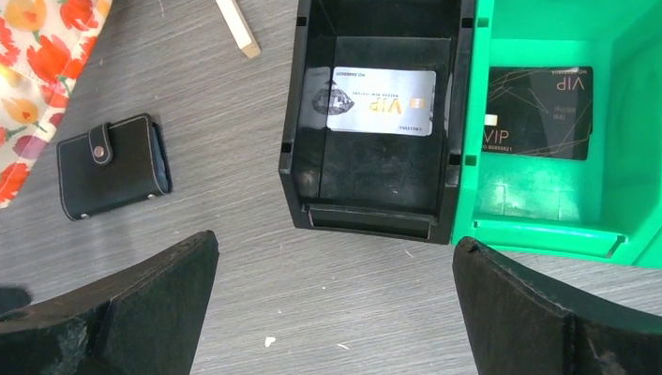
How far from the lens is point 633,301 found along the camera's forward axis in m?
0.290

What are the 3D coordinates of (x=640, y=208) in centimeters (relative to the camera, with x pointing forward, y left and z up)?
(24.4, -19.2, -1.3)

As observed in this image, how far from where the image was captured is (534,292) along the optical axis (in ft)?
0.290

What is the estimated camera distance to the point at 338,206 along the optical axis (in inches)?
11.88

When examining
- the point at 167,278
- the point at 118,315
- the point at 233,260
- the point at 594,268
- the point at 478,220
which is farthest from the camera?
the point at 233,260

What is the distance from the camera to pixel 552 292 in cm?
8.8

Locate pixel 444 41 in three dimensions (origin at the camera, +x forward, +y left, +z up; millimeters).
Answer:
(334, -94, 120)

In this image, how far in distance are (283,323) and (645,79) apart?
321mm

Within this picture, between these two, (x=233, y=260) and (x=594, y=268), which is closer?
(x=594, y=268)

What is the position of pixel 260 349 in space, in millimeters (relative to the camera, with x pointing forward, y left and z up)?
(350, 61, -141)

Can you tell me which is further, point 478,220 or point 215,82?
point 215,82

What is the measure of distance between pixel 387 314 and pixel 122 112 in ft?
1.037

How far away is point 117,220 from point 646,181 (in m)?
0.428

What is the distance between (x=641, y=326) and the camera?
64 millimetres

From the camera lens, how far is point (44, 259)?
40.8 centimetres

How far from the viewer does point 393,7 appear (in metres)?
0.303

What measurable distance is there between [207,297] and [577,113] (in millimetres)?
302

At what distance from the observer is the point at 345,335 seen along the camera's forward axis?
335 mm

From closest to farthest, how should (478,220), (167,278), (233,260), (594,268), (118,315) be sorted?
(118,315) < (167,278) < (478,220) < (594,268) < (233,260)

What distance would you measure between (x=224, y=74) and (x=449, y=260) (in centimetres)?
26.1

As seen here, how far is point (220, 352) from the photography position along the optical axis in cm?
35.8

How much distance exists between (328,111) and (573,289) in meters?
0.280
